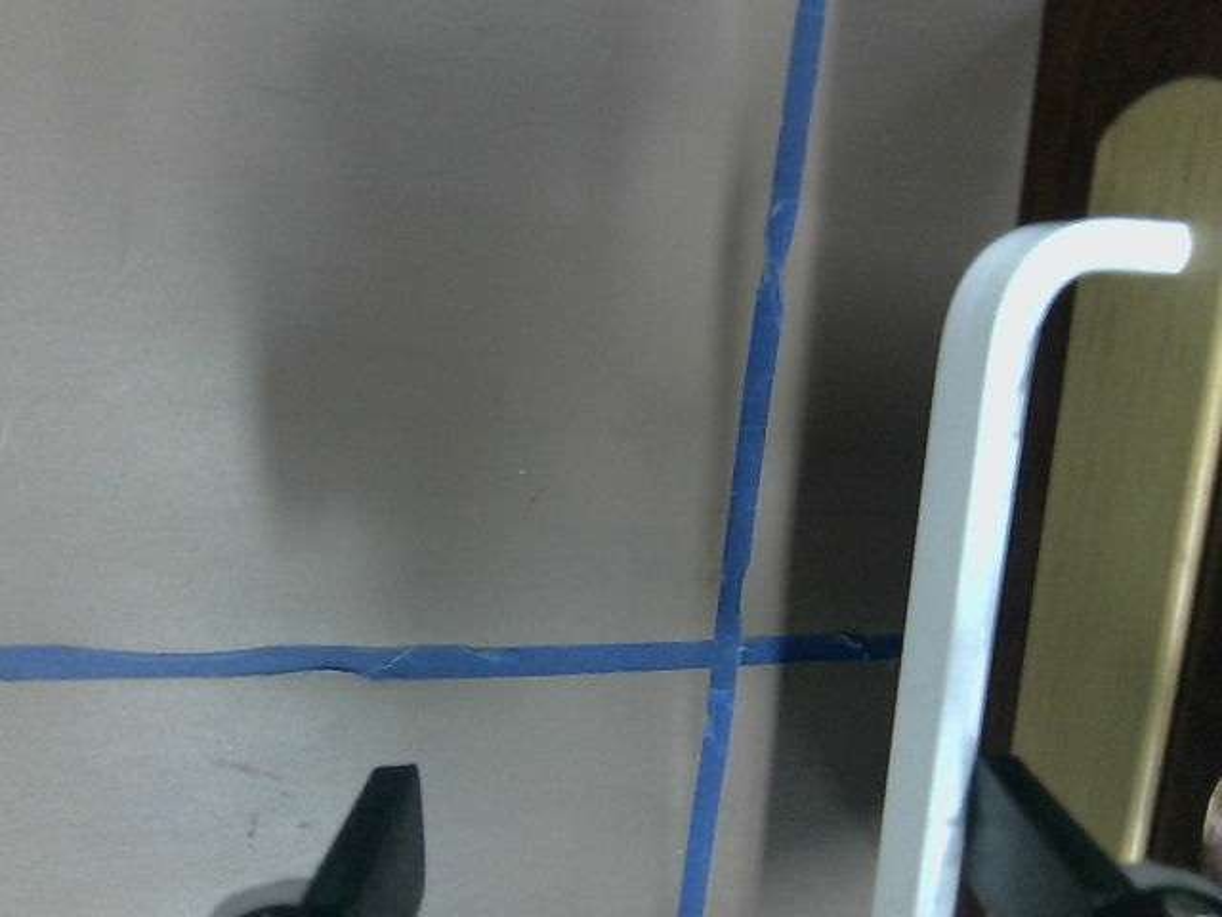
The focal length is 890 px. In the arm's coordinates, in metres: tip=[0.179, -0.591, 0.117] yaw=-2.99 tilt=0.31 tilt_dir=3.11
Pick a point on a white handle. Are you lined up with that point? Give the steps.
White handle: pixel (1007, 291)
Spot straight below the gripper: (537, 582)
Error right in the image ≈ 0.069 m
Error up in the image ≈ 0.087 m
Image right, in the arm's axes = (cos(yaw), sin(yaw)) = (cos(-2.99), sin(-2.99)) = (-0.989, -0.151)
Image up, in the arm's axes = (-sin(yaw), cos(yaw)) = (0.151, -0.989)
Move = error right × image right + error up × image up = 0.069 × (-0.989, -0.151) + 0.087 × (0.151, -0.989) = (-0.055, -0.096) m
Target = tip + move = (0.179, -0.591) + (-0.055, -0.096) = (0.124, -0.687) m
Distance to move = √((-0.055)² + (-0.096)²) = 0.111 m
Lined up (within 0.02 m)? 0.111 ≥ 0.02, so no
